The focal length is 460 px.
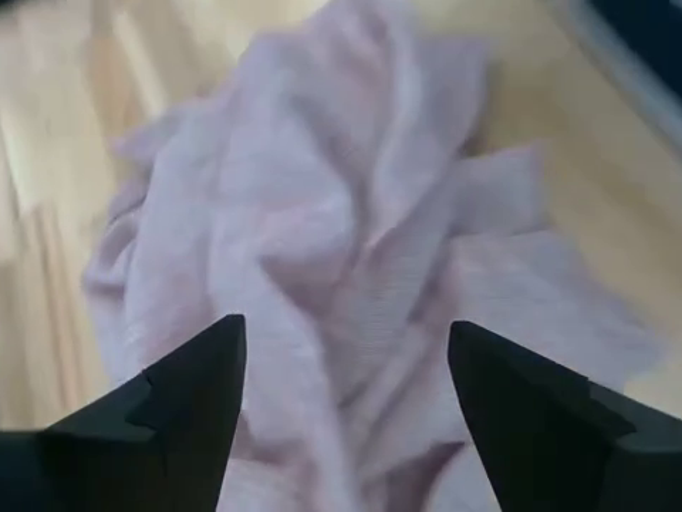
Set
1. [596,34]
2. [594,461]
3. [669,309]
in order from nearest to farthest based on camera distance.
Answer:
[594,461] → [669,309] → [596,34]

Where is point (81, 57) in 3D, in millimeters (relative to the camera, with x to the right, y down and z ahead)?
(-248, -189, 421)

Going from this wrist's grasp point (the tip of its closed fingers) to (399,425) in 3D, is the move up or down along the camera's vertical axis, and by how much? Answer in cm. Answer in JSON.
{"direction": "down", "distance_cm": 7.1}

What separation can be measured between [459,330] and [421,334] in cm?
15.9

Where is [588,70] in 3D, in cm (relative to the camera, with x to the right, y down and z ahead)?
(17.4, -13.1, 33.8)

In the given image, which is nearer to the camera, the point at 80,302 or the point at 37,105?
the point at 80,302

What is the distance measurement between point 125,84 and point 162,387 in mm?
411

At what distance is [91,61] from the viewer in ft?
1.368

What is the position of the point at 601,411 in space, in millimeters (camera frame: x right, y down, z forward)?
(37, 22, 68)

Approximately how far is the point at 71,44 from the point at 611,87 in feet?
1.537

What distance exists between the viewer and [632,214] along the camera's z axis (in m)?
0.296

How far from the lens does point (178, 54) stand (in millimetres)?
404

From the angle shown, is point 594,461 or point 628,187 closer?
point 594,461

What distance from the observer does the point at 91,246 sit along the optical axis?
34.1 centimetres

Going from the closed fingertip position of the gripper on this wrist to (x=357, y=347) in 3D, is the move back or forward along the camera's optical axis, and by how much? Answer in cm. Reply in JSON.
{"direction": "forward", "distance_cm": 13.7}

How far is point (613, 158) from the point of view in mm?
311

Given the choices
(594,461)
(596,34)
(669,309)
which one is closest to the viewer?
(594,461)

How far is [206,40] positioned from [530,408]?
422 millimetres

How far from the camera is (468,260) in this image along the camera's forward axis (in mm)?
277

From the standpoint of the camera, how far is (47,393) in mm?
302

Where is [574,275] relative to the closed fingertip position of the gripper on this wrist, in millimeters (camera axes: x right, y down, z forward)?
(137, -8, 176)

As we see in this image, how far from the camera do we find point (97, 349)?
1.018ft

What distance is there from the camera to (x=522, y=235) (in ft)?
0.955

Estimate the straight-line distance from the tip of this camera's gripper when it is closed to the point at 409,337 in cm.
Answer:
15.3

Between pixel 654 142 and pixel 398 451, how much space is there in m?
0.255

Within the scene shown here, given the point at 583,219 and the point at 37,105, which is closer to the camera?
the point at 583,219

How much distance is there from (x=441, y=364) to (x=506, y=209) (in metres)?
0.108
